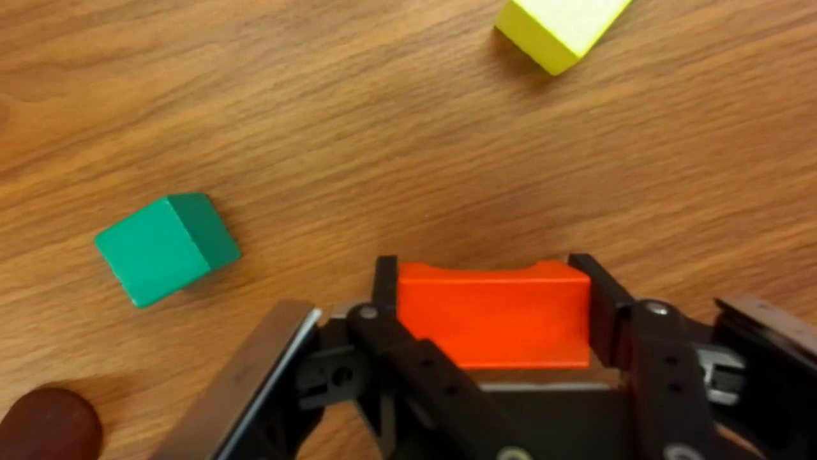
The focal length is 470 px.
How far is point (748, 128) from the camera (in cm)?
16.8
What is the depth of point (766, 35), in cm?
16.4
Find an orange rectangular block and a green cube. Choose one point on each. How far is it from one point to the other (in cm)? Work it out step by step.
Orange rectangular block: pixel (494, 319), depth ≈ 14.3 cm
Green cube: pixel (157, 253), depth ≈ 15.1 cm
Gap in the image plane ≈ 10.9 cm
Depth gap = 15.1 − 14.3 = 0.8 cm
Distance = √(gap in the image plane² + depth gap²) = √(10.9² + 0.8²) = 10.9 cm
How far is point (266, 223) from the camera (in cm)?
18.2
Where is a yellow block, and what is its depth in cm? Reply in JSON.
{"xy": [558, 31], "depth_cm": 14.0}
